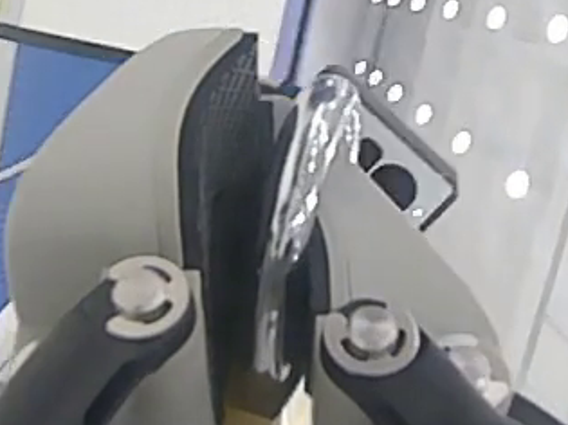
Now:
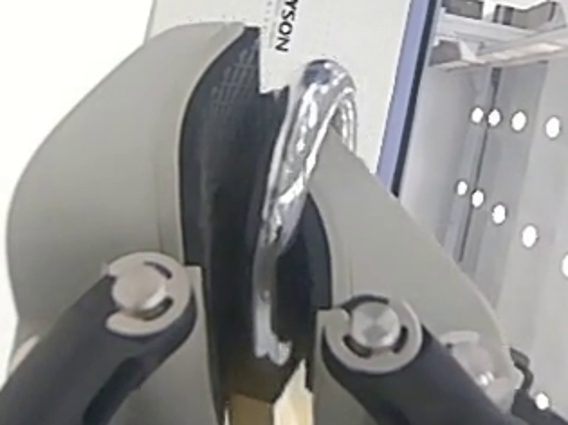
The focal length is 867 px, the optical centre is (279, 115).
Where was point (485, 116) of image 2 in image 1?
out of view
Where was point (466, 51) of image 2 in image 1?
out of view
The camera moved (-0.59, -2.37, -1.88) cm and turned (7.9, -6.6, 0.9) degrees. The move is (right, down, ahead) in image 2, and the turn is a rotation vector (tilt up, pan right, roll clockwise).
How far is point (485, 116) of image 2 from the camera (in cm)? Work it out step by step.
Match in image 1: out of view, so can't triangulate
Estimated depth: about 730.5 cm
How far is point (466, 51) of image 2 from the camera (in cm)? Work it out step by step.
Match in image 1: out of view, so can't triangulate
Estimated depth: about 710.7 cm
